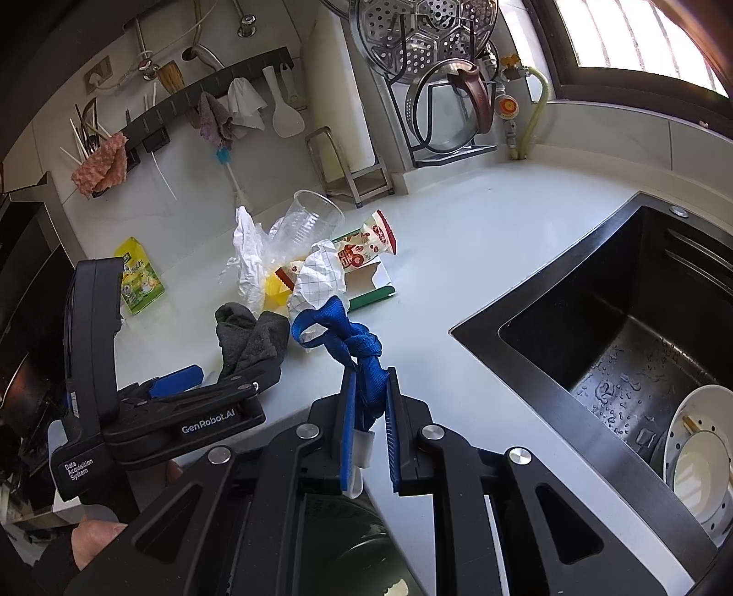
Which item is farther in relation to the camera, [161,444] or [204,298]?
[204,298]

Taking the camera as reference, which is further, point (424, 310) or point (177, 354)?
point (177, 354)

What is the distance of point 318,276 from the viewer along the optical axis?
7.87 inches

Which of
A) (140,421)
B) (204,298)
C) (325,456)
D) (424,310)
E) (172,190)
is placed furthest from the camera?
(172,190)

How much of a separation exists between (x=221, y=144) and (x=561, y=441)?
666 mm

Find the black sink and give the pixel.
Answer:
[642,321]

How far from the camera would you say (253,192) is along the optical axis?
602mm

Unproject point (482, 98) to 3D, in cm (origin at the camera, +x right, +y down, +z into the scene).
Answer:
(17.5, -32.7, 31.1)

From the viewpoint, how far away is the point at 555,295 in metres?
0.189

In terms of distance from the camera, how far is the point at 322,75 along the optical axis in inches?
14.75

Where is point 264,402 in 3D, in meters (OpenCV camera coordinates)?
(-0.077, 0.066, 0.192)

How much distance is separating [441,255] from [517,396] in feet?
0.576

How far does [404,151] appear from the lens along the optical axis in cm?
44.6

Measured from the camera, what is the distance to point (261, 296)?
10.98 inches

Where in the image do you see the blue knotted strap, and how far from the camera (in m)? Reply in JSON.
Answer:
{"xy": [353, 344], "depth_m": 0.116}

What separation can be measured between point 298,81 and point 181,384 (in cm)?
65.0

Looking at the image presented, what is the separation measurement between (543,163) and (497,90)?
181mm

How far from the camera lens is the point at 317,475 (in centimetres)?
6.4

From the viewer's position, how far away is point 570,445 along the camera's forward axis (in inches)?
3.92
